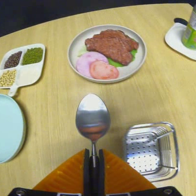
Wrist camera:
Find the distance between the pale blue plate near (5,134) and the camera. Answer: 13.3 in
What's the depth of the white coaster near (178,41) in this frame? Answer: 15.7 in
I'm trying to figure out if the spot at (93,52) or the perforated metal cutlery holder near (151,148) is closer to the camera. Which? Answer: the perforated metal cutlery holder near (151,148)
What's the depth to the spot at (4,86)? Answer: 15.6 in
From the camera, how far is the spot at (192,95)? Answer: 12.7 in
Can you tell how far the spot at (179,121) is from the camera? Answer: 11.9 in
